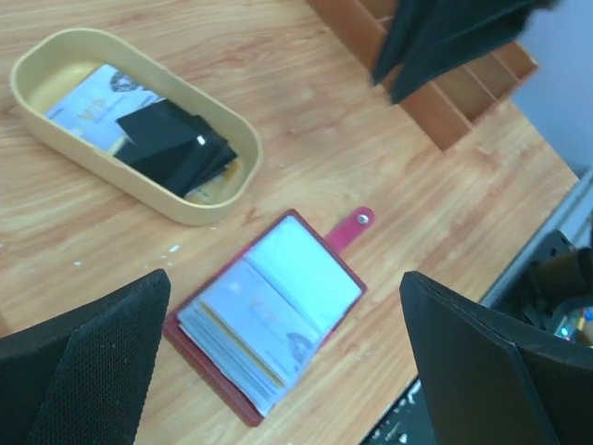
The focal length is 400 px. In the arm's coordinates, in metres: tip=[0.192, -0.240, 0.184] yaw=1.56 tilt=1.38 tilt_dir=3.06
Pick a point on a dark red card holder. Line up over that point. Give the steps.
Dark red card holder: at (356, 222)
Going straight down, the gripper lands at: (199, 353)
Offset right in the image: about 0.133 m
Offset up in the image: about 0.132 m
Image right, in the arm's axes = (cos(yaw), sin(yaw)) = (cos(1.56), sin(1.56)) = (0.011, 1.000)
Image up, in the arm's axes = (-sin(yaw), cos(yaw)) = (-1.000, 0.011)
Move = offset right * image right + offset up * image up = 0.133 * (0.011, 1.000) + 0.132 * (-1.000, 0.011) = (-0.131, 0.134) m
Goal = tip + move = (0.192, -0.240) + (-0.131, 0.134) = (0.061, -0.106) m
Distance to move = sqrt((-0.131)^2 + 0.134^2) = 0.187 m
Lined up already (within 0.02 m)? 0.187 >= 0.02, so no
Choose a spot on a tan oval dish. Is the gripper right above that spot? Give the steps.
Tan oval dish: at (69, 55)
Going straight down, the gripper lands at: (199, 353)
Offset right in the image: about -0.143 m
Offset up in the image: about 0.228 m
Image right, in the arm's axes = (cos(yaw), sin(yaw)) = (cos(1.56), sin(1.56)) = (0.011, 1.000)
Image up, in the arm's axes = (-sin(yaw), cos(yaw)) = (-1.000, 0.011)
Move = offset right * image right + offset up * image up = -0.143 * (0.011, 1.000) + 0.228 * (-1.000, 0.011) = (-0.230, -0.140) m
Goal = tip + move = (0.192, -0.240) + (-0.230, -0.140) = (-0.038, -0.380) m
Distance to move = sqrt((-0.230)^2 + (-0.140)^2) = 0.269 m
Lined up (within 0.02 m)? 0.269 >= 0.02, so no
